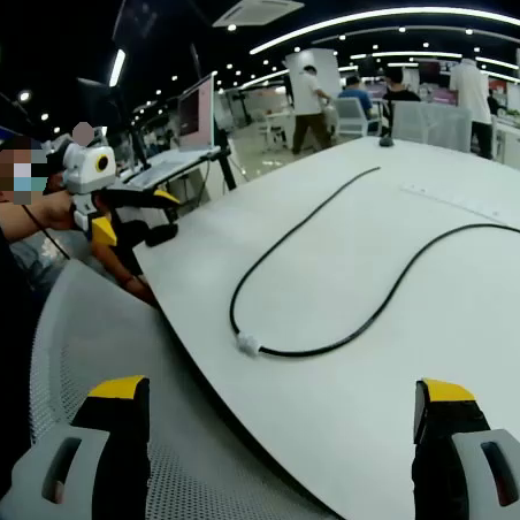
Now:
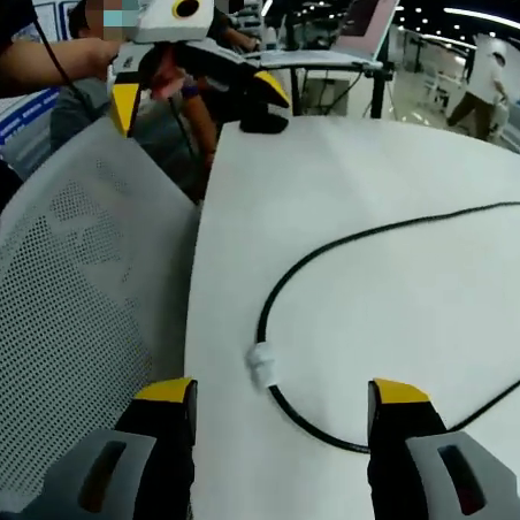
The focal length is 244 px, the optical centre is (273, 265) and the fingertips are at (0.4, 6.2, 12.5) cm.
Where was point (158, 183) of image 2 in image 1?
[122, 296]
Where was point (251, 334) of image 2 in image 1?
[230, 333]
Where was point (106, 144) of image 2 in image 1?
[82, 277]
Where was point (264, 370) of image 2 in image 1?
[250, 343]
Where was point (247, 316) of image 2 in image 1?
[222, 327]
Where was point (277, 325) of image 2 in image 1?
[242, 322]
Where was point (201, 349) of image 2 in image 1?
[208, 359]
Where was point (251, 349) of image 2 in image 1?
[236, 340]
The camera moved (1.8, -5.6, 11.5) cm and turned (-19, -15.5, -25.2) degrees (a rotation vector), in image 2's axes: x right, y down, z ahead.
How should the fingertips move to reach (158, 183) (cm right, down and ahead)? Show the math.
In image 1: (122, 296)
Lens distortion: too large to triangulate
Depth by eye: about 25.7 cm
Right of the camera: about -13.8 cm
Down from the camera: about -9.8 cm
From the fingertips = (right, down, depth) - fingertips = (-13.8, -9.8, 25.7) - (0.4, 6.2, 12.5) = (-14.2, -16.0, 13.2) cm
Would closing now pinch that exact spot? no
